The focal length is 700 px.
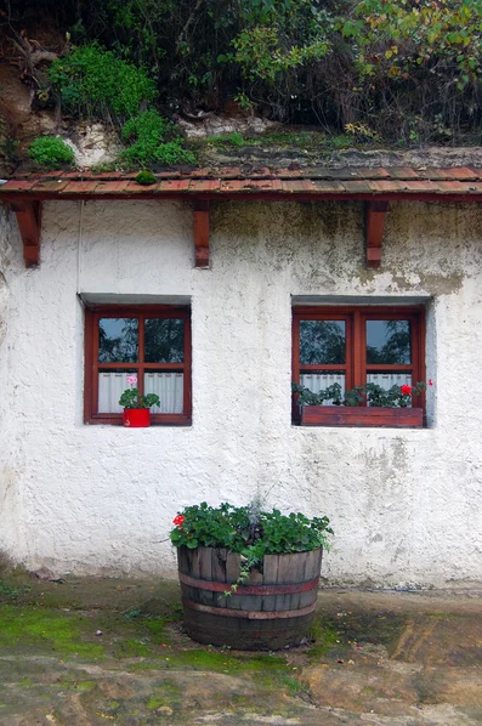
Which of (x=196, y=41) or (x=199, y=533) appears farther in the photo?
(x=196, y=41)

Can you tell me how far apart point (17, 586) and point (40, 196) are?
3169 millimetres

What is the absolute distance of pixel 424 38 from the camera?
6.88 m

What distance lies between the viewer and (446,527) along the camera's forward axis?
5.96 m

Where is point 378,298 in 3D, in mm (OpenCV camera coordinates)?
(1217, -576, 6232)

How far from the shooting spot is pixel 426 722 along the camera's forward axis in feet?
12.3

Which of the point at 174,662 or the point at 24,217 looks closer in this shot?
the point at 174,662

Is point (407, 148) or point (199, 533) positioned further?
point (407, 148)

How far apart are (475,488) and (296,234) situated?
268cm

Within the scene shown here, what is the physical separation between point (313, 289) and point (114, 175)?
1957 millimetres

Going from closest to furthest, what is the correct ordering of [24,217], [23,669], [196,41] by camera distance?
[23,669] < [24,217] < [196,41]

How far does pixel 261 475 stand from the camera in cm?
602

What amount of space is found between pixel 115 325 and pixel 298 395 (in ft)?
5.94

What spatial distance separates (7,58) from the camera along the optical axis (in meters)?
6.77

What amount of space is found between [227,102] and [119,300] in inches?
93.9

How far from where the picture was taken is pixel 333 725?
12.0 ft

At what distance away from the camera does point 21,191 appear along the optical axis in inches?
215

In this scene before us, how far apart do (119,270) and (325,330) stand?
1.97m

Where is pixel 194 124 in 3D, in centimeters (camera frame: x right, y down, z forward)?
(-46, -236, 694)

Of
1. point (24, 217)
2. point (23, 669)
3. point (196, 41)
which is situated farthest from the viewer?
point (196, 41)

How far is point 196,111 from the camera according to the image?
6.99 metres

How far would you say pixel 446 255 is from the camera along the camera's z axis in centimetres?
620

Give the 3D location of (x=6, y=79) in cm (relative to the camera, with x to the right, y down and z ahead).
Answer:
(-226, -273, 677)
